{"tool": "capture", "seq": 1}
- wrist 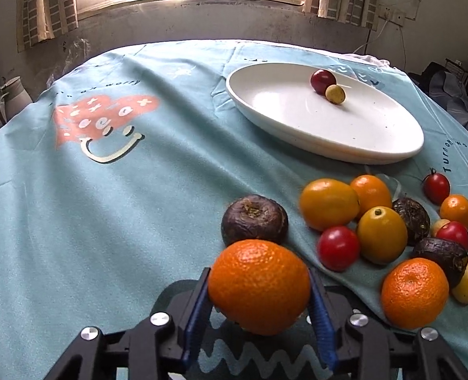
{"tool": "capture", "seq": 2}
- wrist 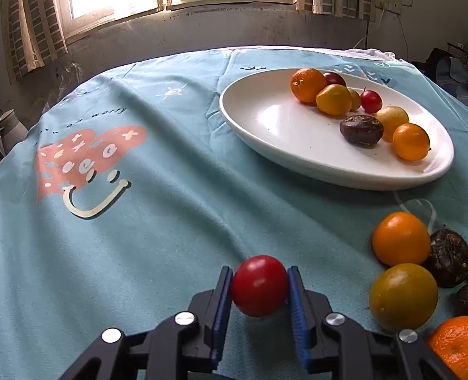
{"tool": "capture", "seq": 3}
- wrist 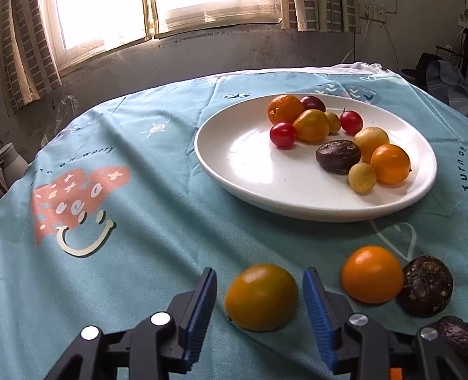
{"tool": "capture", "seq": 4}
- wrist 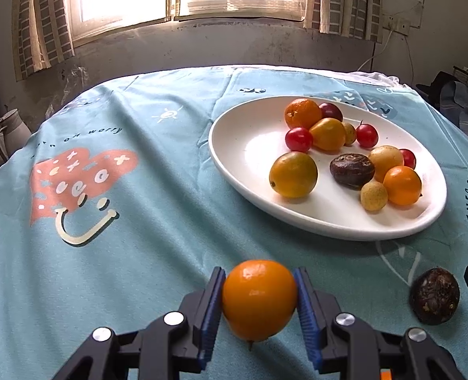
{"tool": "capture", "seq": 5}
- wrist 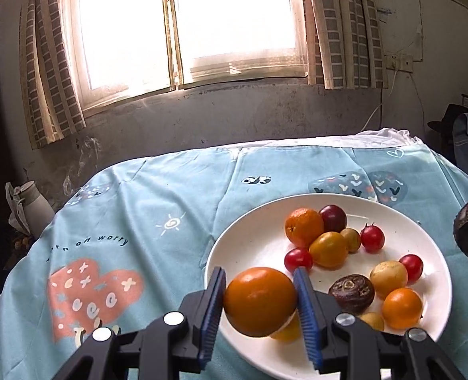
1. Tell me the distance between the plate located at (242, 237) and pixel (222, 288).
180 millimetres
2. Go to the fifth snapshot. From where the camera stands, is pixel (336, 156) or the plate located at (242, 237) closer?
The plate located at (242, 237)
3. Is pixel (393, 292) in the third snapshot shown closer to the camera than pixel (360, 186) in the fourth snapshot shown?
Yes
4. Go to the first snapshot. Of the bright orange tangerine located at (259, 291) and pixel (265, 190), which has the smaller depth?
The bright orange tangerine located at (259, 291)
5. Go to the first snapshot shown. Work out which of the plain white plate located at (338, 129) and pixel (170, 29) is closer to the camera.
The plain white plate located at (338, 129)
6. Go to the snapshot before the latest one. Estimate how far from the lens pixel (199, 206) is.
191 millimetres
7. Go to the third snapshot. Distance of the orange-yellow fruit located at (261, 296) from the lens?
114 millimetres
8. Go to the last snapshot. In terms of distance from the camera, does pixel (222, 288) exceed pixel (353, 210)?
No
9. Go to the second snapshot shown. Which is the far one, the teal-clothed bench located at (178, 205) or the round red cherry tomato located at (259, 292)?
The teal-clothed bench
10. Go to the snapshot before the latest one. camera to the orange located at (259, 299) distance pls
91 millimetres
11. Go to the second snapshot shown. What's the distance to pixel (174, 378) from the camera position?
49 millimetres
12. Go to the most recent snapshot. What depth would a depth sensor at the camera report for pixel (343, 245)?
235 millimetres
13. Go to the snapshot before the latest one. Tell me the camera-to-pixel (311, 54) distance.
946 millimetres
